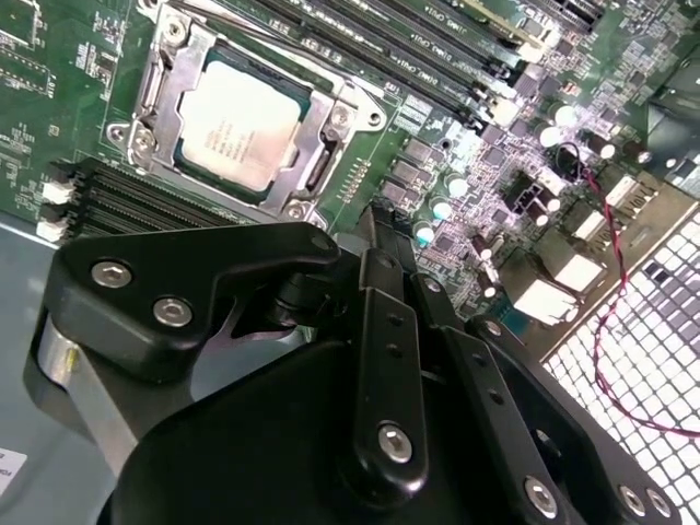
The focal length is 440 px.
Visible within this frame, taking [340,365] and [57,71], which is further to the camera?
[57,71]

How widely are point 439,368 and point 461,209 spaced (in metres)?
0.119

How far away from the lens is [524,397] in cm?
10.1

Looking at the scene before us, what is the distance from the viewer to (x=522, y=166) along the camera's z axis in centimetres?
18.8

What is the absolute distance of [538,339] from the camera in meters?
0.205

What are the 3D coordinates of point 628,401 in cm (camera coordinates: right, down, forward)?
(10.0, 5.0, 15.3)

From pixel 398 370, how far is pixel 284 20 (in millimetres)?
139

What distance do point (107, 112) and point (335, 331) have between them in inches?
5.81

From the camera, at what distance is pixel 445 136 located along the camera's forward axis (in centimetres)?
18.2

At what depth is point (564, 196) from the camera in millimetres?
194

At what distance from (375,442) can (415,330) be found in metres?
0.034

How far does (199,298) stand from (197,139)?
0.120m

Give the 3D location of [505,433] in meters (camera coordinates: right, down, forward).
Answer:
(0.027, 0.029, 0.073)

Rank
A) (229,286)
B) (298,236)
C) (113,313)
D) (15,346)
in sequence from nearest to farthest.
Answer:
(113,313)
(229,286)
(298,236)
(15,346)

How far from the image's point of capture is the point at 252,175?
0.184 meters

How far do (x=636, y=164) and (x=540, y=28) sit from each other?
7.0 centimetres

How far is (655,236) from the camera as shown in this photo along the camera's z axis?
6.63 inches

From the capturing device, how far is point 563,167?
175mm

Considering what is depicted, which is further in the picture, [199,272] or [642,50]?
[642,50]

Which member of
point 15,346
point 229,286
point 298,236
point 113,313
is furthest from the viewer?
point 15,346

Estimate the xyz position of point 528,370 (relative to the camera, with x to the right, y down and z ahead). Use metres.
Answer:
(0.044, 0.027, 0.105)

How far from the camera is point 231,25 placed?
0.525ft

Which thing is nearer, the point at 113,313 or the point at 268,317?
the point at 113,313
